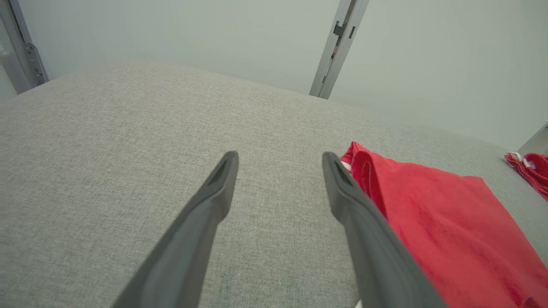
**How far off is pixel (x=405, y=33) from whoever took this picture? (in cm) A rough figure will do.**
63

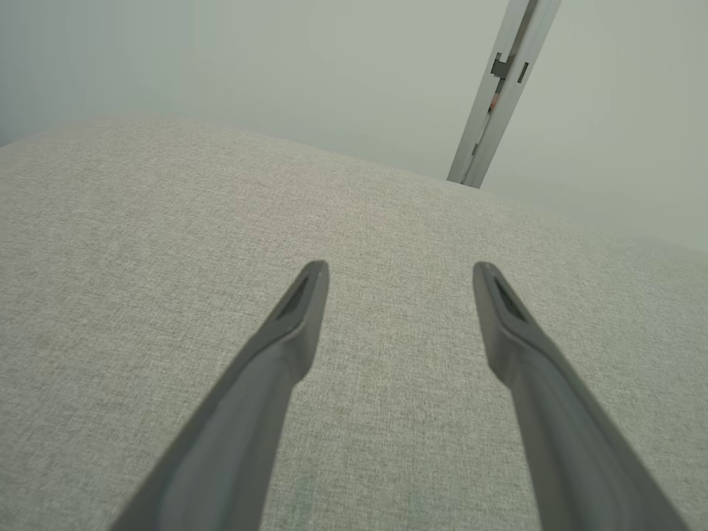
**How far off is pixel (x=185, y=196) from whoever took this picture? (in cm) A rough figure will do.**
30

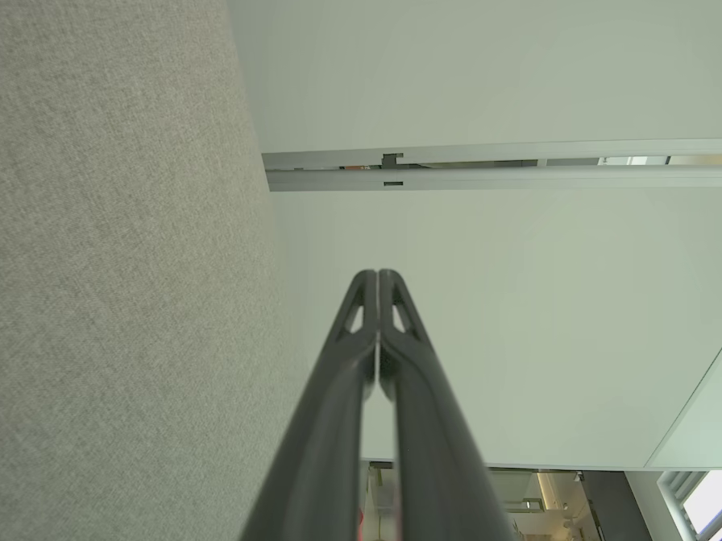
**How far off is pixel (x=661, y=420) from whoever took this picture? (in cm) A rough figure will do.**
104

